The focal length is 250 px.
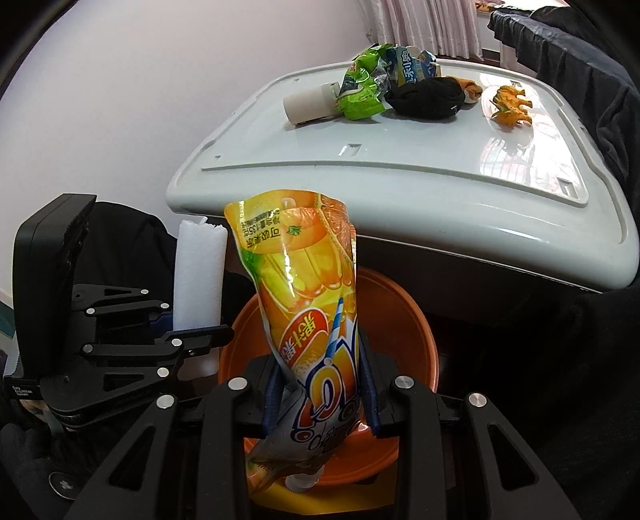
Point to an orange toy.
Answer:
[513, 105]

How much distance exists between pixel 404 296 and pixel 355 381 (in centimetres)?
15.2

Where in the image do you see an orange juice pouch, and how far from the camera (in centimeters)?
(308, 297), 8.5 centimeters

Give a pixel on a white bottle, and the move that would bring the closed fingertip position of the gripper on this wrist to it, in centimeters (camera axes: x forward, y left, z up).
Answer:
[310, 104], offset (12.5, 1.6, 25.5)

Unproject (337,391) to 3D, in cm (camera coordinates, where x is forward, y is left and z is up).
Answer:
(8.6, -0.6, -4.3)

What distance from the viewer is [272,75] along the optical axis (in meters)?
0.733

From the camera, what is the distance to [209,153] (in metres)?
0.352

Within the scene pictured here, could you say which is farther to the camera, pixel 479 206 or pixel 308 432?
pixel 479 206

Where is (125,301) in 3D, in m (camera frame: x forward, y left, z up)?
(0.145, 0.153, -0.018)

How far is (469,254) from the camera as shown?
0.154 meters

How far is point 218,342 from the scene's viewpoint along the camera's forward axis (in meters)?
0.162

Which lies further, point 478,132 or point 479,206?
point 478,132

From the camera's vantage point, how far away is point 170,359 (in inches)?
4.70

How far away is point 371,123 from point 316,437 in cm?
29.9

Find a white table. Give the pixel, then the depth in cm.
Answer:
(399, 191), 18.1 cm

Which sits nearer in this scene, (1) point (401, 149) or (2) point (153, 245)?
(1) point (401, 149)

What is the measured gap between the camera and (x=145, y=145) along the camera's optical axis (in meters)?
0.463

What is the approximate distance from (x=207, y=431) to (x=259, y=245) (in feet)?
0.211

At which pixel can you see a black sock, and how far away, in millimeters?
(426, 100), 199 millimeters

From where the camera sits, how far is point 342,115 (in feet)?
0.888

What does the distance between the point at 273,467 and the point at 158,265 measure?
0.832 feet

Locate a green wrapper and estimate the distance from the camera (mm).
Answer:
[361, 94], 220 mm

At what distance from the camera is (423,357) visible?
206mm
